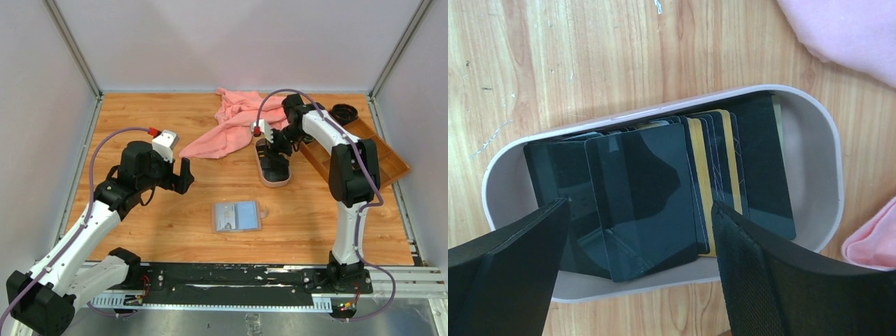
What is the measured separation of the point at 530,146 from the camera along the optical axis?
16.5 cm

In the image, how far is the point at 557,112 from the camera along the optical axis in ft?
0.616

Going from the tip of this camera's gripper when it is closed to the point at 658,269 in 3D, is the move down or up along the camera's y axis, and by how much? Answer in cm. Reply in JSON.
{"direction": "down", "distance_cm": 4.2}

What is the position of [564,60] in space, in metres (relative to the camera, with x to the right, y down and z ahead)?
(-0.066, -0.066, 0.180)

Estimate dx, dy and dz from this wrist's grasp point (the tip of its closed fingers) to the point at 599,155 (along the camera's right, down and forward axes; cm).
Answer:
(-2.1, -2.5, 0.8)

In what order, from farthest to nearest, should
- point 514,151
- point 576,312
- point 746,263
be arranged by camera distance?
1. point 576,312
2. point 514,151
3. point 746,263

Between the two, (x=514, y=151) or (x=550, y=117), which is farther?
(x=550, y=117)

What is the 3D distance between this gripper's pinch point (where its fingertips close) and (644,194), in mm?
19

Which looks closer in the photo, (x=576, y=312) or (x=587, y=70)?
(x=587, y=70)

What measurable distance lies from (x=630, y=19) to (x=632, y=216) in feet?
0.378

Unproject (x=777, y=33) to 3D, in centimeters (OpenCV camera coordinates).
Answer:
(6.1, -7.9, 17.9)

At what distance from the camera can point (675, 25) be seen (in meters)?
0.177

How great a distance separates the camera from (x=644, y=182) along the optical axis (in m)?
0.165

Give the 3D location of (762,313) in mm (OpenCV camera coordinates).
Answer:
(24, 39, 82)

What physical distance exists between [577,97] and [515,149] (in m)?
0.052

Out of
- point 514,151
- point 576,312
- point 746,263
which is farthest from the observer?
point 576,312

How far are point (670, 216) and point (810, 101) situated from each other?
0.093m

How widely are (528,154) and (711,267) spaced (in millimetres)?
126

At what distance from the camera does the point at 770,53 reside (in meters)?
0.182

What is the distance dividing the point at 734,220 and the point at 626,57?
0.395ft

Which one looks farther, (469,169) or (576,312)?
(576,312)

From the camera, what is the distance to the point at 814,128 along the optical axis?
0.538ft

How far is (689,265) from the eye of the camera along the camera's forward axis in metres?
0.185

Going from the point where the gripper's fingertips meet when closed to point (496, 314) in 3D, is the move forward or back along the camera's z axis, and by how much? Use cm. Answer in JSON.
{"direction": "back", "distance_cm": 7.1}

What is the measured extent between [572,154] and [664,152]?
0.163 ft

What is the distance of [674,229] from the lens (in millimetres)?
178

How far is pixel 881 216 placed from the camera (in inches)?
7.56
